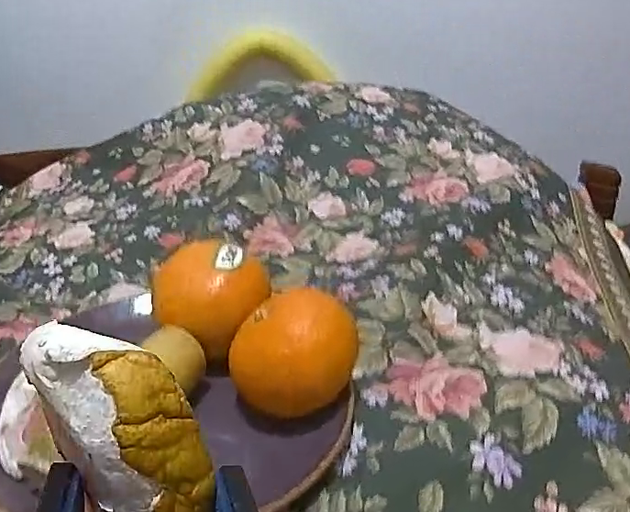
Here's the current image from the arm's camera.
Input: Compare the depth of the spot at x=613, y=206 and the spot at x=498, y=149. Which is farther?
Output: spot at x=613, y=206
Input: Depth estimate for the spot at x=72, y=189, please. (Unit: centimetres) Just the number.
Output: 59.0
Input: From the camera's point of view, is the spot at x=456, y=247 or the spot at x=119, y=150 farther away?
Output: spot at x=119, y=150
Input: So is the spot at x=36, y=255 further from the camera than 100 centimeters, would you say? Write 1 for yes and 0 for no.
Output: 0
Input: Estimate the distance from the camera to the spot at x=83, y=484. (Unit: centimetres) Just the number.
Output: 9.9
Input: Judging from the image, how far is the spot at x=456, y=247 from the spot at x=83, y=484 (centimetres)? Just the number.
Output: 35.4
